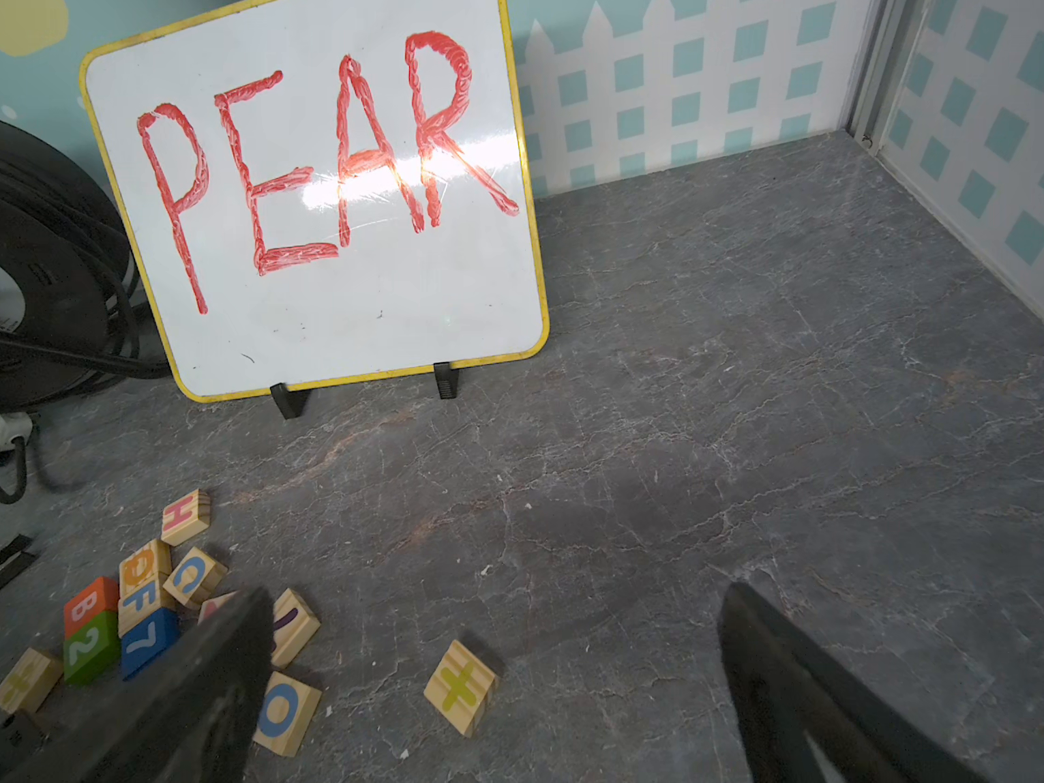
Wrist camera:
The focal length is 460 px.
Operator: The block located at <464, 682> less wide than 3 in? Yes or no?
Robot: yes
